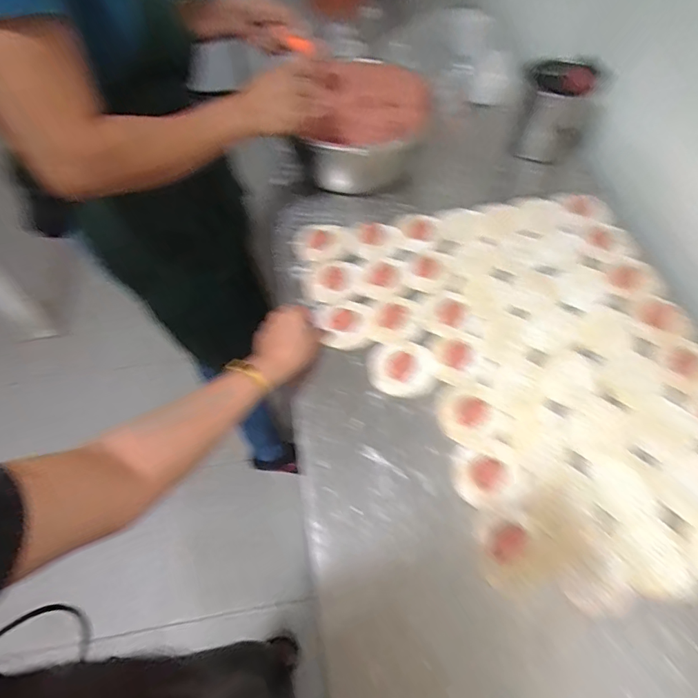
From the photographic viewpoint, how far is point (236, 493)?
128.9cm

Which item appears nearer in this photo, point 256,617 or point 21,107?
point 21,107

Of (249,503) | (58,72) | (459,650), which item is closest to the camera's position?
(459,650)

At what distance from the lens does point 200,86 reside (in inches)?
32.14

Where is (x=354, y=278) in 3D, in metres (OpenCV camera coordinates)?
(0.008, -0.109, 0.679)

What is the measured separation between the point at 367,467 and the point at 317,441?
70 millimetres

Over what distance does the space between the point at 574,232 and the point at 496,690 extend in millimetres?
641

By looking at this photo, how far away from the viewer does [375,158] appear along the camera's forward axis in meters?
0.757

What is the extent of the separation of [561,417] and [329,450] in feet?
0.988

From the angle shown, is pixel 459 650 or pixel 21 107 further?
pixel 21 107

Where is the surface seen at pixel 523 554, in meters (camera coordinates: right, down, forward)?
(0.188, 0.221, 0.476)

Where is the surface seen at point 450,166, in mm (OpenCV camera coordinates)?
(191, -343, 820)

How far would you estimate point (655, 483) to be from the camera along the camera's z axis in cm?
51.9

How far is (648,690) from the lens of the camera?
428 mm

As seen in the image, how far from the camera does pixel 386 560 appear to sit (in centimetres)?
48.4

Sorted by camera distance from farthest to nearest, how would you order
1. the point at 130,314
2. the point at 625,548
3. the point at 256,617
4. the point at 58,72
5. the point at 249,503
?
the point at 130,314, the point at 249,503, the point at 256,617, the point at 58,72, the point at 625,548

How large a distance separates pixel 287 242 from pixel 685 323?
2.031 ft

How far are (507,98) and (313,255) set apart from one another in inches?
21.82

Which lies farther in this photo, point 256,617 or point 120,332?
point 120,332

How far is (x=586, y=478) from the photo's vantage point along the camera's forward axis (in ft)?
1.731

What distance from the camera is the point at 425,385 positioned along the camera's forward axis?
1.930ft

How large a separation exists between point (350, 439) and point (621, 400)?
1.177ft

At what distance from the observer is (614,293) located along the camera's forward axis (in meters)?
0.663
